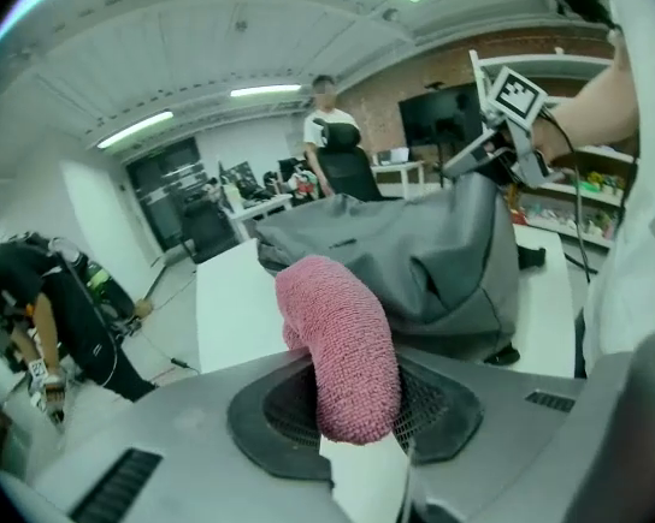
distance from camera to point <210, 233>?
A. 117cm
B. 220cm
B.
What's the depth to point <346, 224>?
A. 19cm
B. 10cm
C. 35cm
C.
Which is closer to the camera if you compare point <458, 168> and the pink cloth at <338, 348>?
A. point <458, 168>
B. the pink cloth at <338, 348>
B.
